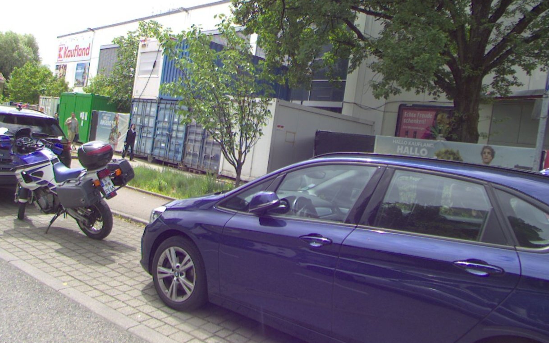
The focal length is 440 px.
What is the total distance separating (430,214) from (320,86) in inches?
863

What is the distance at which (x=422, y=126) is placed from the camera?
24127 millimetres

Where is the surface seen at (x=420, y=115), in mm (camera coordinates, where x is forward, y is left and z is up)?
(24239, -7603, 2867)

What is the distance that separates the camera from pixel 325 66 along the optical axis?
75.5 ft

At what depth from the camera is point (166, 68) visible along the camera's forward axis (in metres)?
19.4

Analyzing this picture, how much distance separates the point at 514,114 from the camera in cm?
2134

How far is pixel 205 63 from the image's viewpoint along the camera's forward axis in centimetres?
931

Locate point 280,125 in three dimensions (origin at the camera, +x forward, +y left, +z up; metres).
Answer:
(14.90, -0.19, 1.51)

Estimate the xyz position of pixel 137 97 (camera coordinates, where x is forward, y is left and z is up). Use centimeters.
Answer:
(2094, 667, 346)

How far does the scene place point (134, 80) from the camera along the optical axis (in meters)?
22.2

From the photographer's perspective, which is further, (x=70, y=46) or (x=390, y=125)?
(x=70, y=46)

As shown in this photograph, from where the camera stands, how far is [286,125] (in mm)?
15080

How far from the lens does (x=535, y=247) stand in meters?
2.63

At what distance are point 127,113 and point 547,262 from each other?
25904 millimetres

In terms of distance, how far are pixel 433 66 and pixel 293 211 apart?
5.84 m

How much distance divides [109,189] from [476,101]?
13599 millimetres

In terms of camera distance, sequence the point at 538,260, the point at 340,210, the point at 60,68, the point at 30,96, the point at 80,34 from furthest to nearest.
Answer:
the point at 60,68
the point at 80,34
the point at 30,96
the point at 340,210
the point at 538,260

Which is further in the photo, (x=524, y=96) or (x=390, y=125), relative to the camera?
(x=390, y=125)

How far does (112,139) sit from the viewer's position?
2232 centimetres

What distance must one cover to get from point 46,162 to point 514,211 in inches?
212

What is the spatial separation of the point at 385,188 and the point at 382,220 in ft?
0.71

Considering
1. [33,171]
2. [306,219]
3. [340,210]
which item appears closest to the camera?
[306,219]

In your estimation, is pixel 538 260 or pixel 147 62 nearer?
pixel 538 260
